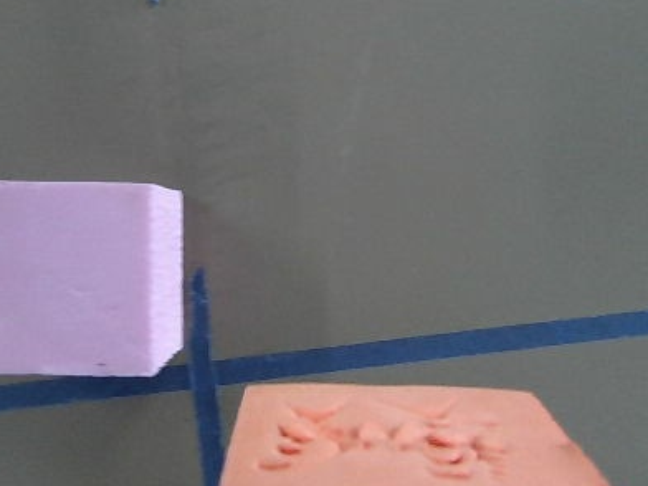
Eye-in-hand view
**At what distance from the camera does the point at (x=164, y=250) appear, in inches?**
10.2 in.

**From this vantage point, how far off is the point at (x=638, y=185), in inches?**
12.0 in.

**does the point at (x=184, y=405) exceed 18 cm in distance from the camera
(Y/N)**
Y.

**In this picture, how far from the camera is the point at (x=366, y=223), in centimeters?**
30.3 cm.

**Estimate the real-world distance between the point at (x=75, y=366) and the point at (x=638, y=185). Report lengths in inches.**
8.7 in.

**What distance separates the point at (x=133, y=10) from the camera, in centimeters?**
29.6 cm.

